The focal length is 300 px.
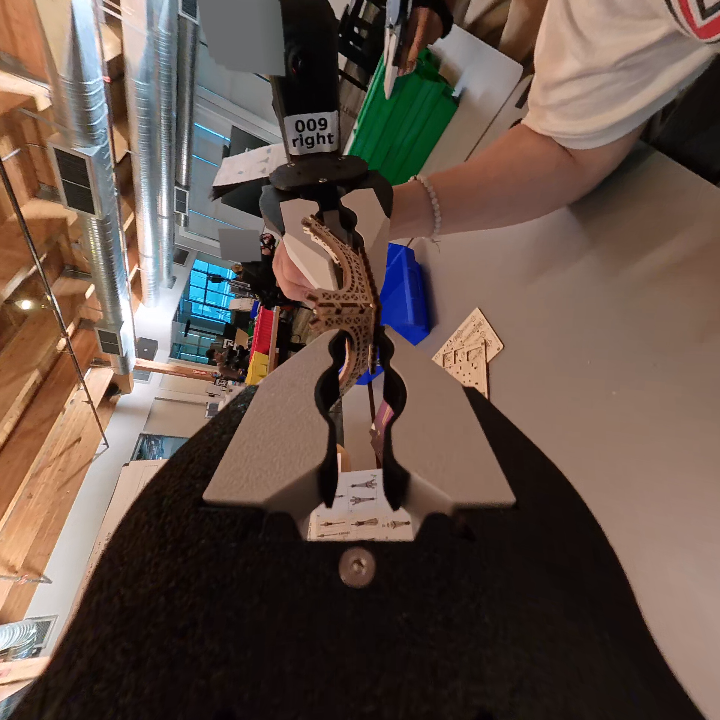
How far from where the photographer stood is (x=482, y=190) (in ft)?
1.037

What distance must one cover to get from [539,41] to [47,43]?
13.112 feet

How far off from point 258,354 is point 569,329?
2.098 m

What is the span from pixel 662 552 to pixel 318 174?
0.395 m

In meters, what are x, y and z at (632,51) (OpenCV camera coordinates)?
(0.192, -0.217, 0.212)

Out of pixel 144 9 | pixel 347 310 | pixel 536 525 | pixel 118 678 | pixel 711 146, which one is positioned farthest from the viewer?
pixel 144 9

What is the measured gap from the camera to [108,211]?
3.410 metres

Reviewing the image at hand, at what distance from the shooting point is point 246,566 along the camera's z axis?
0.050 m

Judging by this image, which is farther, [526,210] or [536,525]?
[526,210]

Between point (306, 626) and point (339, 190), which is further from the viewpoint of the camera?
point (339, 190)

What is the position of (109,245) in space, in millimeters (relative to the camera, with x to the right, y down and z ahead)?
(-3092, -1420, 3732)

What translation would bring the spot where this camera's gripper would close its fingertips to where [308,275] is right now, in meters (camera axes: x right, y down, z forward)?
(-0.030, -0.035, 0.023)

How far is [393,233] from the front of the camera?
1.078ft

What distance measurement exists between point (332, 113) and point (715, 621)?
0.445 metres

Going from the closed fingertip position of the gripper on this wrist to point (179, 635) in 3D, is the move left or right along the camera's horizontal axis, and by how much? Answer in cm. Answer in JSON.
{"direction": "left", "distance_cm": 2.5}

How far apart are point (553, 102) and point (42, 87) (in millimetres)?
4697

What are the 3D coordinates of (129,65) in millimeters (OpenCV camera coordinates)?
(-3097, -3957, 4053)

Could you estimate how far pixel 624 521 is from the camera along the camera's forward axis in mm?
263

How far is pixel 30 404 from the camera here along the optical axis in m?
4.405

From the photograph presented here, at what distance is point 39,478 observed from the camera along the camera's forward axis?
15.936 feet

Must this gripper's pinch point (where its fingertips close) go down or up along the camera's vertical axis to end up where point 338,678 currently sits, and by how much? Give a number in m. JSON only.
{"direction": "down", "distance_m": 0.056}

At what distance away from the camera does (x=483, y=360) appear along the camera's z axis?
0.441 m

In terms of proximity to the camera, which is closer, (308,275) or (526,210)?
(308,275)

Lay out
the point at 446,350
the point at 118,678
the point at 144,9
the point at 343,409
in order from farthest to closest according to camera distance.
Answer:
the point at 144,9 > the point at 343,409 > the point at 446,350 > the point at 118,678

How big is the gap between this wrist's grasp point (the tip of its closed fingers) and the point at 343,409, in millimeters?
738

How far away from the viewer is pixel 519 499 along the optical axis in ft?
0.211

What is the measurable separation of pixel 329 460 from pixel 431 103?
837 millimetres
